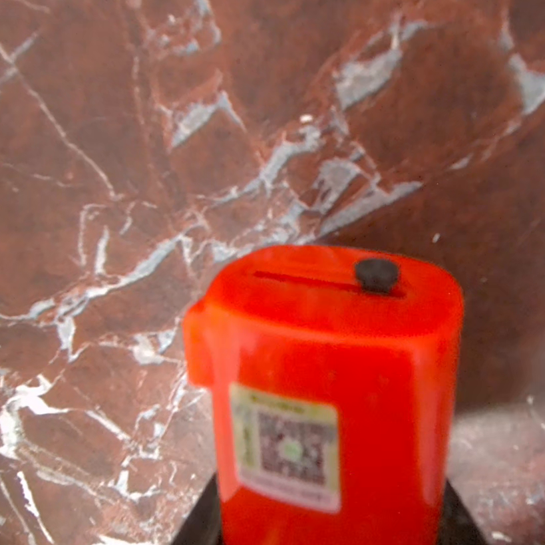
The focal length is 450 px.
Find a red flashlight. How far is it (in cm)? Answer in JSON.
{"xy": [322, 380], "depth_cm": 5.4}
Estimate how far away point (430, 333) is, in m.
0.05
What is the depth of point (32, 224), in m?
0.11
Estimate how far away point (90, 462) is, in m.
0.14
